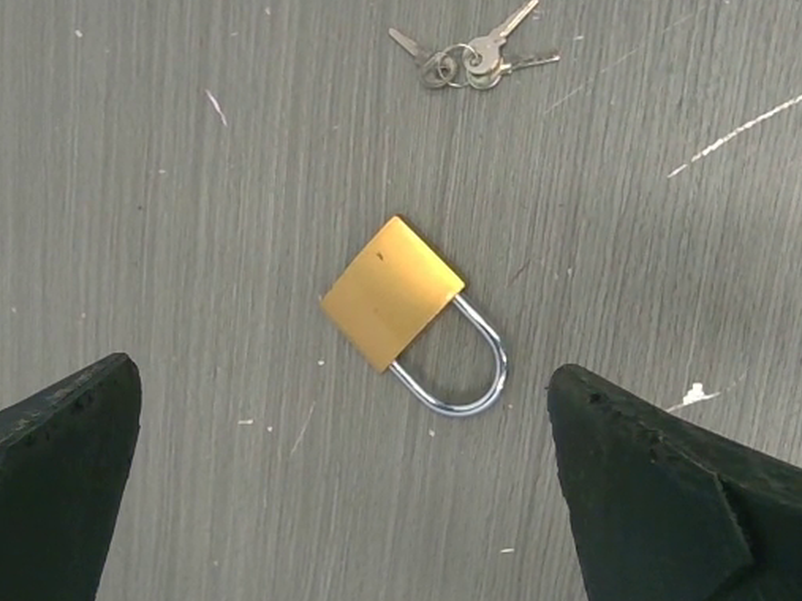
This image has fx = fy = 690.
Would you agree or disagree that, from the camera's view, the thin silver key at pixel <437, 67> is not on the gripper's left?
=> agree
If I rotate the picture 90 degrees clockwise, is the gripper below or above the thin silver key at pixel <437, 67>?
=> above
